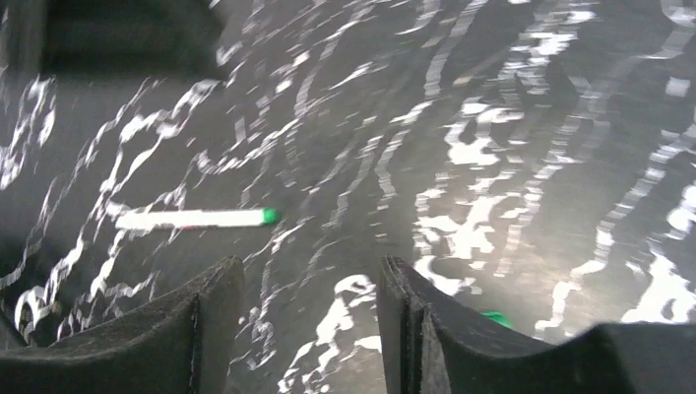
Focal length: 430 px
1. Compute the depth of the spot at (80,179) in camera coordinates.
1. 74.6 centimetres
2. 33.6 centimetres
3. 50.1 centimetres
2. 33.6 centimetres
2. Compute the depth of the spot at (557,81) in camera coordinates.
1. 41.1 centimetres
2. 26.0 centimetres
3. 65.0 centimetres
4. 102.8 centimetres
2. 26.0 centimetres
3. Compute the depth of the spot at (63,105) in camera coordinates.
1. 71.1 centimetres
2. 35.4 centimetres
2. 35.4 centimetres
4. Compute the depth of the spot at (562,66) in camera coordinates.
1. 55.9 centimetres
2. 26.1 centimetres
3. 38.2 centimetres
2. 26.1 centimetres
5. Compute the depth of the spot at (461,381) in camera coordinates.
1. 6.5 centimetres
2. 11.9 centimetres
1. 6.5 centimetres
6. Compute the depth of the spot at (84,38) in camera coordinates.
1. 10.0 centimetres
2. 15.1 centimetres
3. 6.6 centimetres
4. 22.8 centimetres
2. 15.1 centimetres
